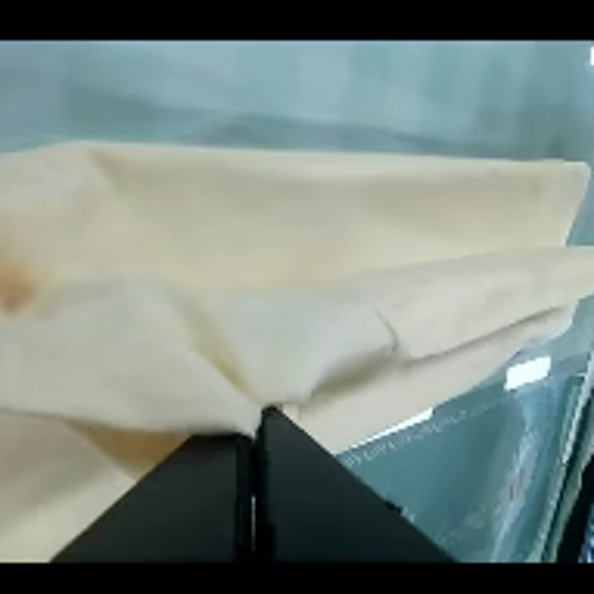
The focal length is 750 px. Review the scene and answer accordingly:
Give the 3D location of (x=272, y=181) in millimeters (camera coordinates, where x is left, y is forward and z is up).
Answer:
(11, 321, 49)

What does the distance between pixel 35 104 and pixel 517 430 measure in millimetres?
628

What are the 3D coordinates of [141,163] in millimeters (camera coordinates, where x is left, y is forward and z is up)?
(55, 262, 47)

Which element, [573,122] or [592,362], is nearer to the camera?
[573,122]

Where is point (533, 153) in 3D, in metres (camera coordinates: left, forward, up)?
(-0.180, 0.581, 0.109)

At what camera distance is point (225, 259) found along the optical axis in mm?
309

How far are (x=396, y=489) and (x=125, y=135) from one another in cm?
35.3

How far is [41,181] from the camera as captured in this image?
0.229 metres

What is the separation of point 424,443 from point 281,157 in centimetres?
29.3

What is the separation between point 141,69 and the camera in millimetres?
251

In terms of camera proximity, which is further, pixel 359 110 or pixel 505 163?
pixel 505 163

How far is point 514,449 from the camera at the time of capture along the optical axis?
0.752 m

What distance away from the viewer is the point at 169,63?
26.1 cm

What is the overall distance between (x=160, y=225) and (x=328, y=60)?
0.118 meters

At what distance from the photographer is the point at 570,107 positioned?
628 mm

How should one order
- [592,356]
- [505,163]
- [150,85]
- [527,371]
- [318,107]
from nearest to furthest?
[150,85] < [318,107] < [505,163] < [527,371] < [592,356]

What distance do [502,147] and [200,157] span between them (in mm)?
305

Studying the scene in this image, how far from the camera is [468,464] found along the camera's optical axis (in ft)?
2.096

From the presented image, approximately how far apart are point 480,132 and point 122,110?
0.993ft

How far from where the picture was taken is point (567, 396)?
88.0cm

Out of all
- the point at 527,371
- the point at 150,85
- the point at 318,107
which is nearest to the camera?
the point at 150,85

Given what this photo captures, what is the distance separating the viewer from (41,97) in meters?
0.222

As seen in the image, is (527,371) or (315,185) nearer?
(315,185)
